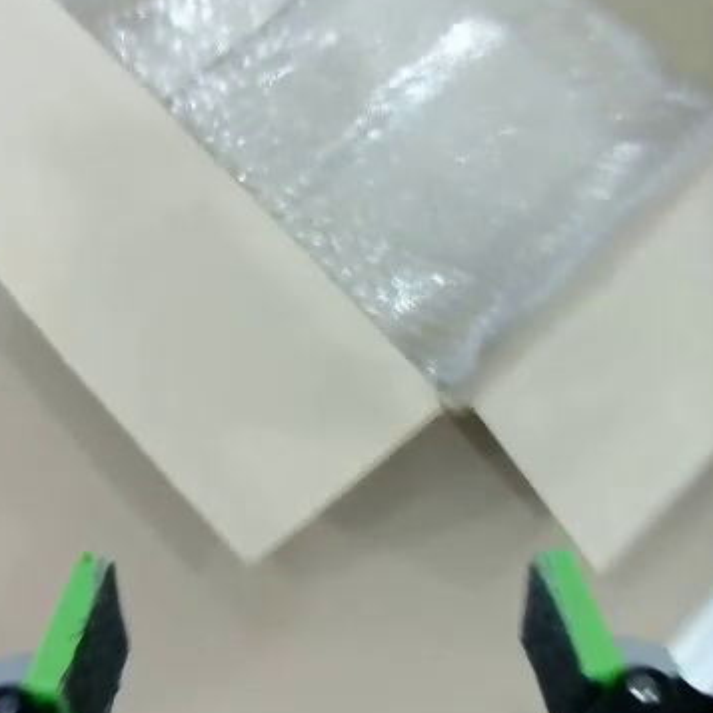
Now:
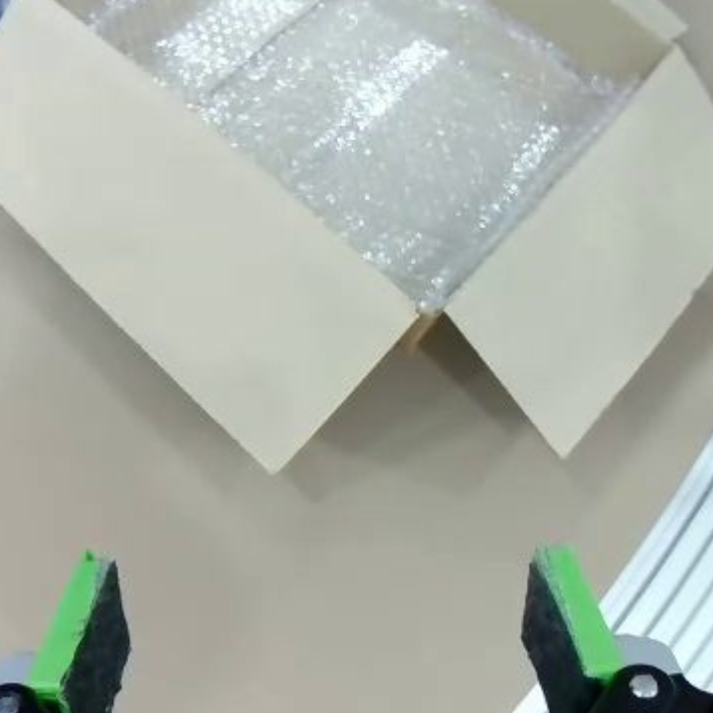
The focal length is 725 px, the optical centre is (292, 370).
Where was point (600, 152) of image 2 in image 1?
[694, 202]
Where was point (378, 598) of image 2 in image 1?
[364, 696]
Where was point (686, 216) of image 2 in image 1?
out of view
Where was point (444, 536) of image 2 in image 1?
[447, 634]
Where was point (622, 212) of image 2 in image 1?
[711, 280]
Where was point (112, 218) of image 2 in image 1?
[66, 239]
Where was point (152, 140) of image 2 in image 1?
[115, 145]
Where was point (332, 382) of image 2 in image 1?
[324, 477]
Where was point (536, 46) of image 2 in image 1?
[613, 37]
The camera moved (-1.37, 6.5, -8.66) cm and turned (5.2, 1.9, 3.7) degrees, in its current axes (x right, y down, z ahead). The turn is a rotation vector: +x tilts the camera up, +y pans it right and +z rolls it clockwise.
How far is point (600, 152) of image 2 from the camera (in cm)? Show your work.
Same point in image 1: (694, 202)
Lens distortion: too large to triangulate
Depth by eye ≈ 37.2 cm
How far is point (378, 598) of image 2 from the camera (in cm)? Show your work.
Same point in image 1: (364, 696)
Lens distortion: too large to triangulate
Depth by eye ≈ 43.8 cm
